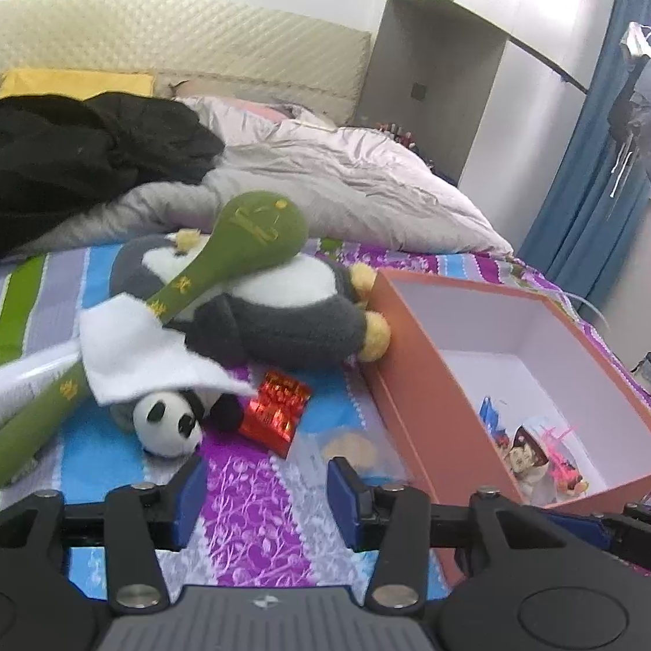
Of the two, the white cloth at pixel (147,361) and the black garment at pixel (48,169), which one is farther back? The black garment
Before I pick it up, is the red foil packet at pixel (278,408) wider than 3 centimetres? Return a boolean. True
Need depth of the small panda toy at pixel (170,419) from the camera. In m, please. 0.35 metres
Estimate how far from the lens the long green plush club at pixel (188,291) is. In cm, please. 42 centimetres
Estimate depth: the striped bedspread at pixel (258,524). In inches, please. 14 inches
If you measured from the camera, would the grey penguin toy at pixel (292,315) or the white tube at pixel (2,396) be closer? The white tube
